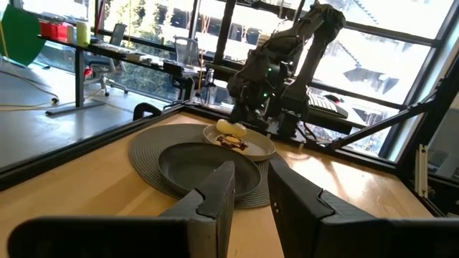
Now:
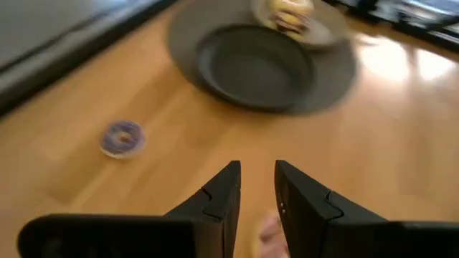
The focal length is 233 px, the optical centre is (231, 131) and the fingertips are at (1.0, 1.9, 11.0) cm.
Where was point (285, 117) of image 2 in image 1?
[240, 210]
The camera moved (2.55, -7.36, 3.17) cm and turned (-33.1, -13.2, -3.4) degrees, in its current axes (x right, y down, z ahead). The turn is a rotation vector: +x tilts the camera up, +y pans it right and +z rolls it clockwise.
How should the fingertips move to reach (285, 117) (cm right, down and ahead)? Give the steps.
Same point in image 1: (240, 210)
Lens distortion: small
Corrected for the turn = (240, 210) rotated by (33.1, 13.2, 3.4) degrees = (295, 73)
Parallax in y = 73 - 117 = -44 px
Pixels from centre = 73 - 131 = -58 px
Depth = (focal length * move down - pixels from centre * move ahead) / parallax = (233 * (-7.36) - (-58) * 3.17) / (-44) = (-1714.88 - (-183.86)) / (-44) = -1531.02 / (-44) = 34.8 cm
Right of the camera = (x - centre x) * depth / focal length = (285 - 231) * 34.8 / 233 = 8.1 cm
Down from the camera = (y - centre y) * depth / focal length = (117 - 131) * 34.8 / 233 = -2.1 cm
Offset = (right, down, depth) - fingertips = (8.1, -2.1, 34.8) - (1.0, 1.9, 11.0) = (7.1, -4.0, 23.8) cm
Between the fingers? no
